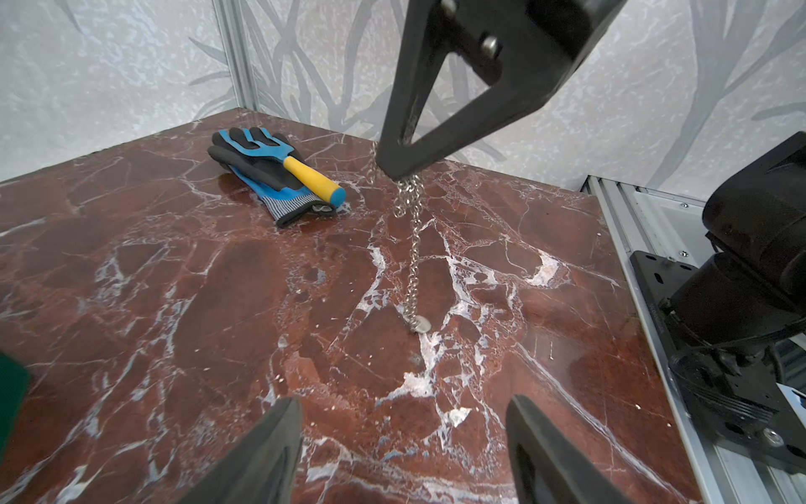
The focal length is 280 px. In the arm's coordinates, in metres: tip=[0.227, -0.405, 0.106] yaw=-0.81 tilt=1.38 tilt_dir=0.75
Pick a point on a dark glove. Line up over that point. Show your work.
Dark glove: at (278, 187)
Where the gripper would land: (387, 499)
Error right in the picture ≈ -0.151 m
Error up in the picture ≈ 0.284 m
Picture right, in the arm's axes = (cos(yaw), sin(yaw)) = (cos(-0.81), sin(-0.81)) = (0.689, -0.724)
Picture up, in the arm's axes = (-sin(yaw), cos(yaw)) = (0.724, 0.689)
Move = error right × picture right + error up × picture up = -0.151 × (0.689, -0.724) + 0.284 × (0.724, 0.689) = (0.102, 0.305) m
Target = tip + move = (0.227, -0.405) + (0.102, 0.305) = (0.329, -0.100) m
Distance to move = √(0.102² + 0.305²) = 0.322 m
Already lined up (within 0.02 m)? 0.322 ≥ 0.02, so no
